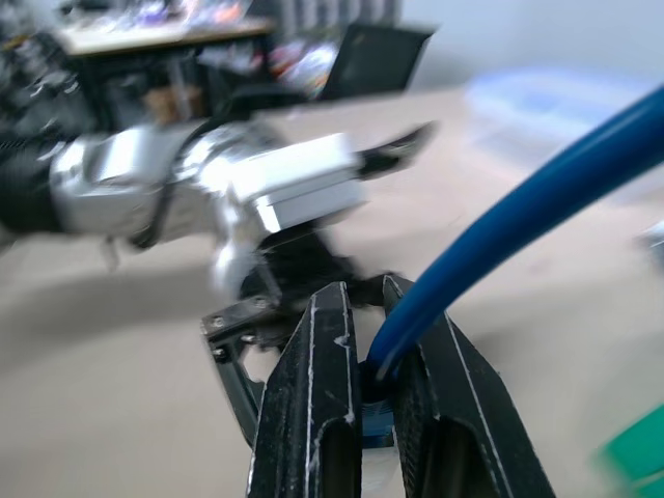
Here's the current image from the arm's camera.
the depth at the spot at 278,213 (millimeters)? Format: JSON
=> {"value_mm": 150}
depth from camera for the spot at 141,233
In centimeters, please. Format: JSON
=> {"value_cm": 22.9}
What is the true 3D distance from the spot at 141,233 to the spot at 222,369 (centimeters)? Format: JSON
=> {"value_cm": 11.6}
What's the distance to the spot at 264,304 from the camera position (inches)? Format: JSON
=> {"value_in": 6.1}
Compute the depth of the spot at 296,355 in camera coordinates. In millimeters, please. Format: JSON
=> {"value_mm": 69}
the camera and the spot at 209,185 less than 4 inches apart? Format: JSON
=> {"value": false}
